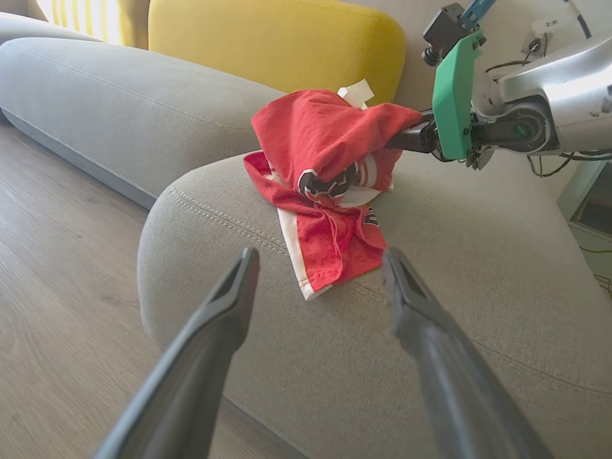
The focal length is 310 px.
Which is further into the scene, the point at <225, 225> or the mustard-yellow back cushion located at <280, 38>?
mustard-yellow back cushion located at <280, 38>
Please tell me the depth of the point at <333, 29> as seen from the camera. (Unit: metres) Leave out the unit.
1.04
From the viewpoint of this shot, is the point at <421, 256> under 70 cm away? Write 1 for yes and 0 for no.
1
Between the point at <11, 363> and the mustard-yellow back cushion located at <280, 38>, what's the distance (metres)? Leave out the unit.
1.19
